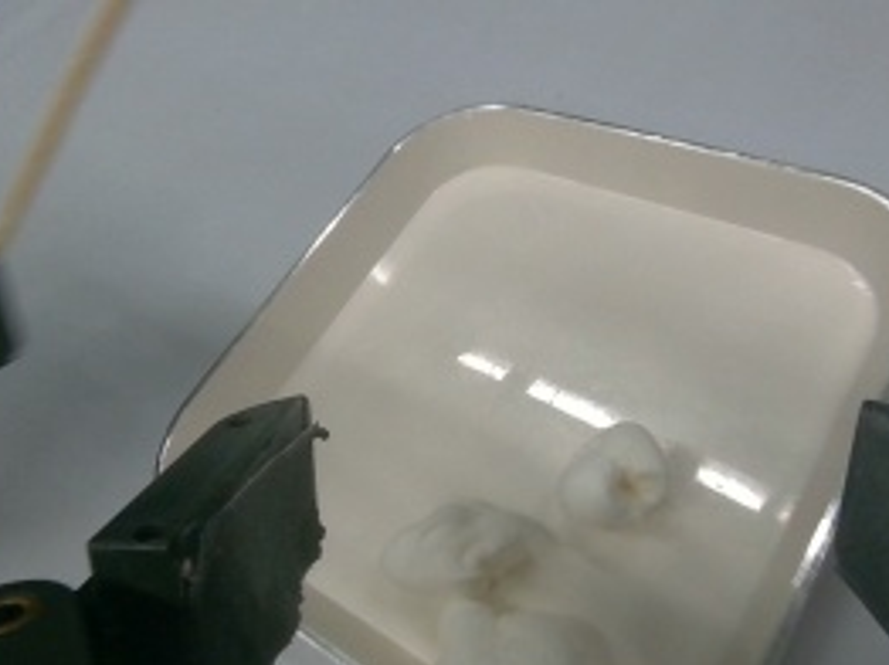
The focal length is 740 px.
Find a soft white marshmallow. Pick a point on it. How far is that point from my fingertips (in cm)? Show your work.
Where the fingertips would meet: at (562, 449), depth ≈ 11.2 cm
Soft white marshmallow: at (612, 483), depth ≈ 15.8 cm
Ahead = object depth − fingertip depth = 15.8 − 11.2 = 4.6 cm
Right of the fingertips ≈ 1.4 cm
Down from the fingertips ≈ 1.0 cm
Total distance = √(ahead² + right² + down²) = √(4.6² + 1.4² + 1.0²) = 4.9 cm
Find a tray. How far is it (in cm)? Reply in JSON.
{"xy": [571, 276], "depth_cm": 20.1}
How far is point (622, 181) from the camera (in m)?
0.207
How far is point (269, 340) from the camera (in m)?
0.202
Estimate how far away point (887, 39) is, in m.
0.217
